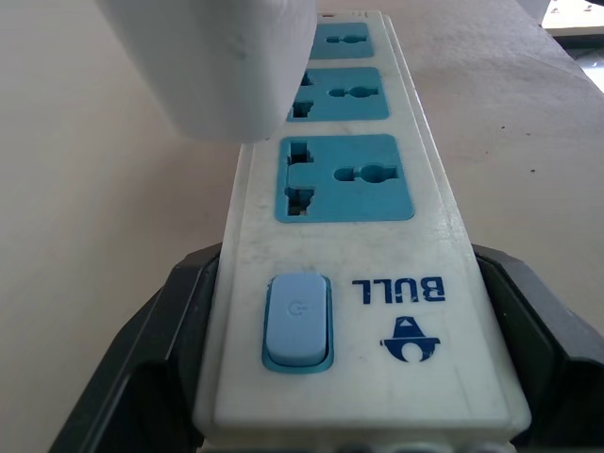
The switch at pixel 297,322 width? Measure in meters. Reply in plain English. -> Side to side, the width of the switch at pixel 297,322 is about 0.011 m.
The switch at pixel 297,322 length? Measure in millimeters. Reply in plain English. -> Judging from the image, the switch at pixel 297,322 is about 17 mm long.
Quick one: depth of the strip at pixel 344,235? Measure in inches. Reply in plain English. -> The strip at pixel 344,235 is at a depth of 3.3 in.
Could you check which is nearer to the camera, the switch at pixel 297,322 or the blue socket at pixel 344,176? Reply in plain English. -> Comparing the switch at pixel 297,322 and the blue socket at pixel 344,176, the smaller distance from the camera belongs to the switch.
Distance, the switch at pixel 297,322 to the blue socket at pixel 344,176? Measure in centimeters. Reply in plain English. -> The distance of the switch at pixel 297,322 from the blue socket at pixel 344,176 is about 4.5 cm.
